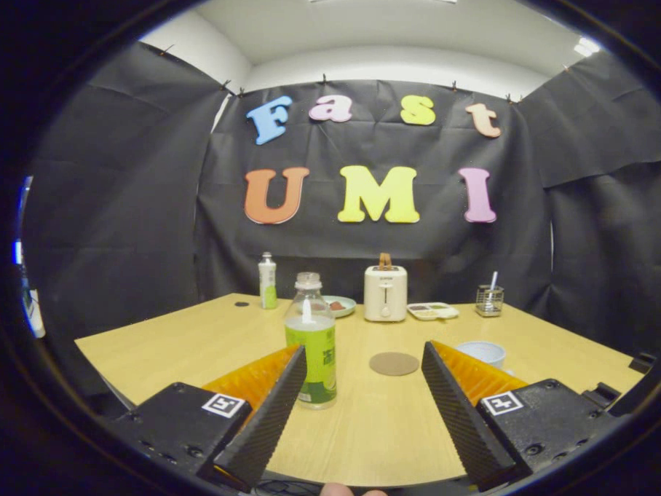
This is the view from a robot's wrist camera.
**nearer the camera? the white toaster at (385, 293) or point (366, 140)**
The white toaster at (385, 293)

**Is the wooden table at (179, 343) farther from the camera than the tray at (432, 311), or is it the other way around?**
The tray

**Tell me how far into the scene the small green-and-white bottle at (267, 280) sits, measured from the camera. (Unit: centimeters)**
Around 76.4 centimeters

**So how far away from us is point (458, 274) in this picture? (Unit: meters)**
Around 0.875 meters

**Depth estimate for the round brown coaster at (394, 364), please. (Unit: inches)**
Around 14.3 inches

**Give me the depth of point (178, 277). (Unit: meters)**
Around 0.927 meters

